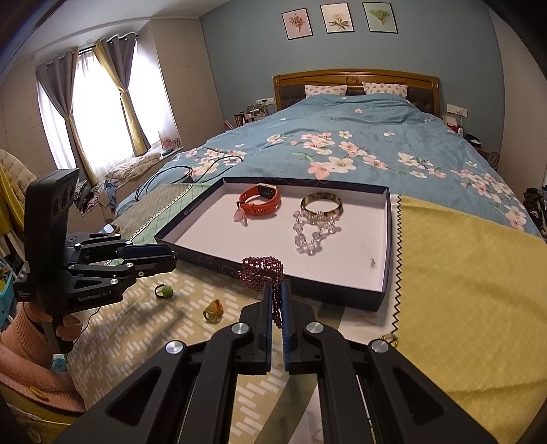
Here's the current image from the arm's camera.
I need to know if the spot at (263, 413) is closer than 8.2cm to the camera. No
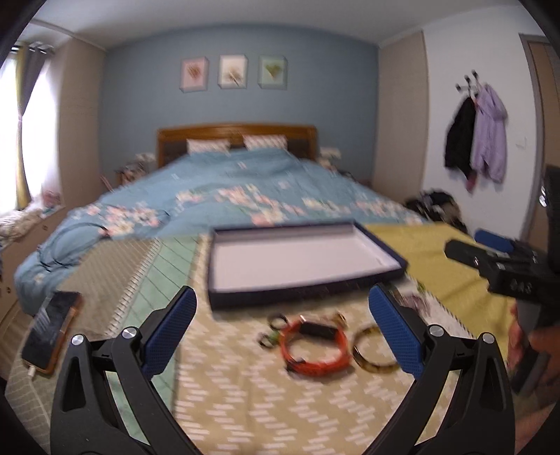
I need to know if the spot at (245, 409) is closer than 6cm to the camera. No
